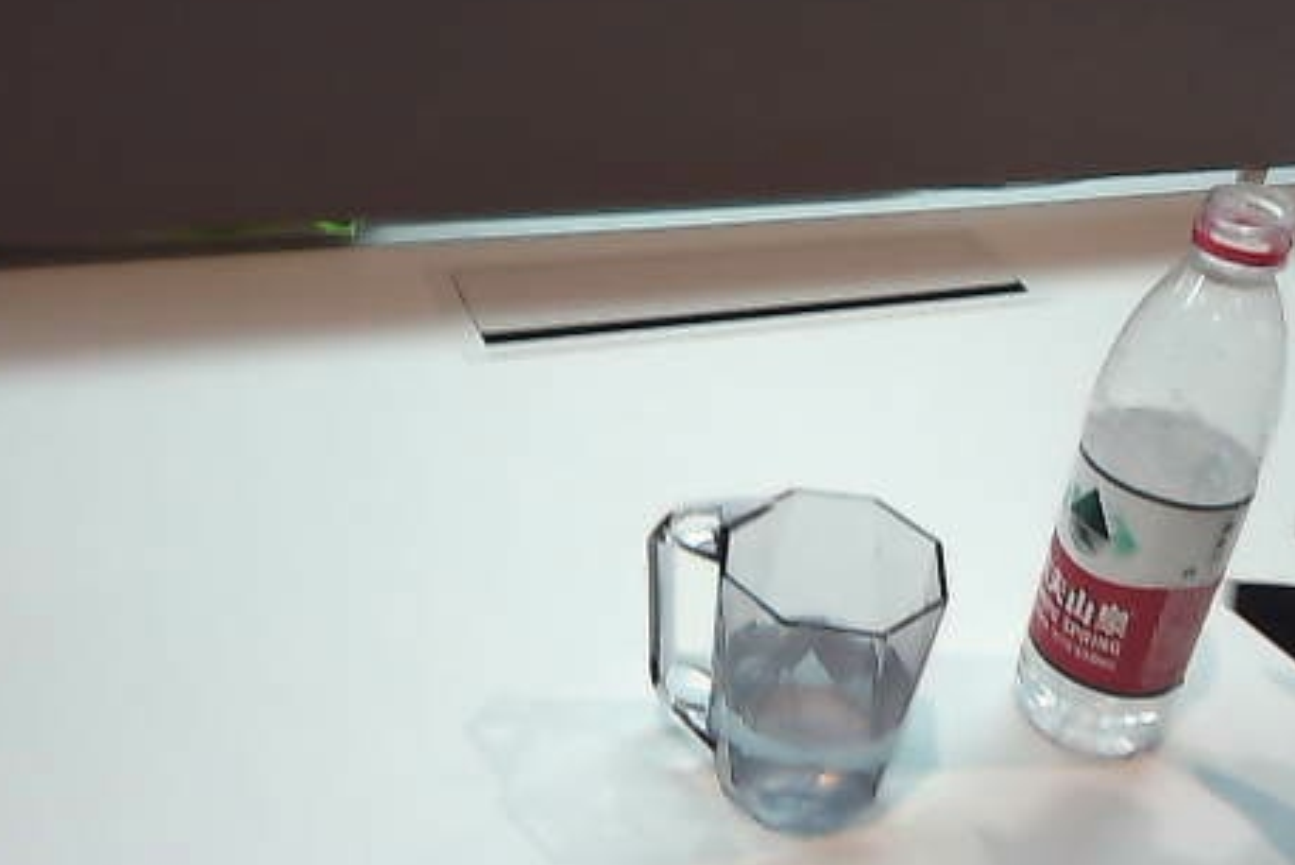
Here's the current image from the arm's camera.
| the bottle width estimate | 6 cm |
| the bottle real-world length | 23 cm |
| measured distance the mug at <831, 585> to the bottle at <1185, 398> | 14 cm |
